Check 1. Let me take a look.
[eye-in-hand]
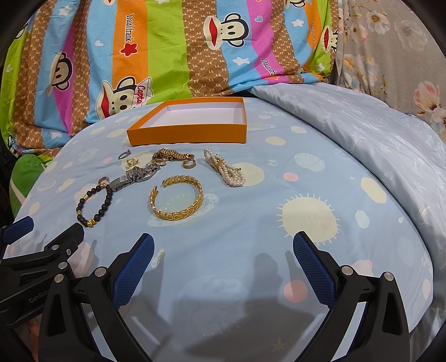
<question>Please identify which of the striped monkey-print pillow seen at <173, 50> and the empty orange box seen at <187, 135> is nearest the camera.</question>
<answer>The empty orange box.</answer>
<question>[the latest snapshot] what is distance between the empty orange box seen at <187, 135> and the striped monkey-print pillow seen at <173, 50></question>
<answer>47.1 cm.</answer>
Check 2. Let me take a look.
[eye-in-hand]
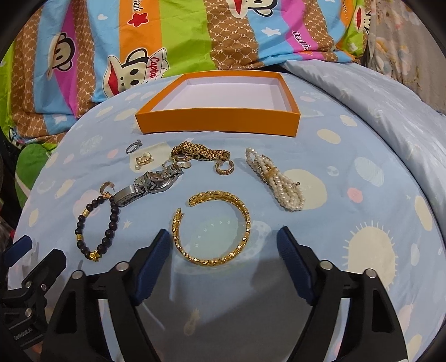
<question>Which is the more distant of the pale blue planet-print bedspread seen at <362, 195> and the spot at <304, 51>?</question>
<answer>The spot at <304, 51>.</answer>
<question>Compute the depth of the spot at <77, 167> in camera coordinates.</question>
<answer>19.0 cm.</answer>
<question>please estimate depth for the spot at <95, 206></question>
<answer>14.2 cm.</answer>
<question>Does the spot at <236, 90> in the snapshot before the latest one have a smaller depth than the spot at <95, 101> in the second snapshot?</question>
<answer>No.</answer>
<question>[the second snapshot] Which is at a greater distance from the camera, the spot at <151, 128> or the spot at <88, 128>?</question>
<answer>The spot at <88, 128>.</answer>
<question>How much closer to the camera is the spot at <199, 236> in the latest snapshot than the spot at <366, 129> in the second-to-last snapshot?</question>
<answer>15.5 cm.</answer>
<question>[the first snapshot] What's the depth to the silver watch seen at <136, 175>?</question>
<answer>19.9 cm.</answer>
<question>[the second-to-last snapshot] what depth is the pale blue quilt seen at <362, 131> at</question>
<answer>26.1 cm.</answer>
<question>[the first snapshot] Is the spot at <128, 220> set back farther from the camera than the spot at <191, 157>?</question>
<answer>No.</answer>
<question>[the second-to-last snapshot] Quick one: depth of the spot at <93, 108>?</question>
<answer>42.5 cm.</answer>
